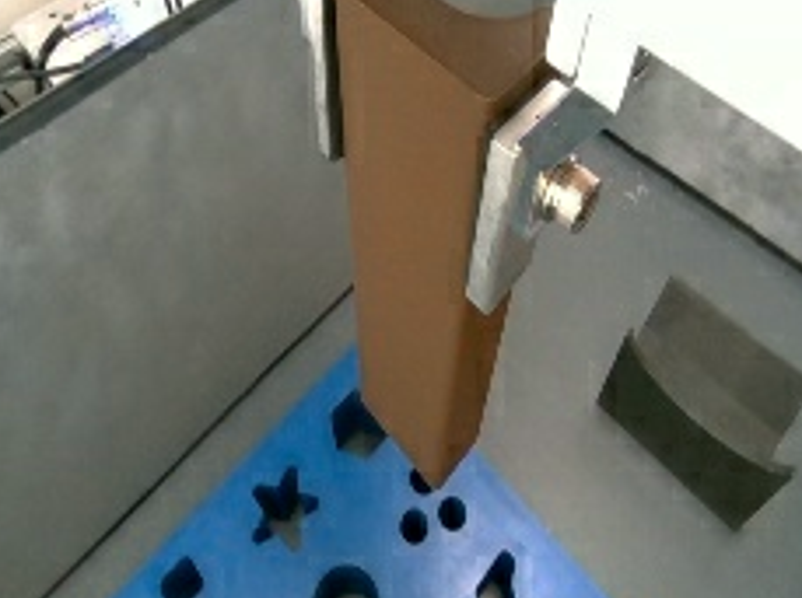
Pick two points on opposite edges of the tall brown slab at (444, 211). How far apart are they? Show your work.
Actual size ≈ 14.3 cm
Edges: (444, 1), (444, 477)
Size in pixels = 477 − 1 = 476 px
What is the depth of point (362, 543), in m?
0.35
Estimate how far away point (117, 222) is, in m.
0.41
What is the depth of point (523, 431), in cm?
44.4
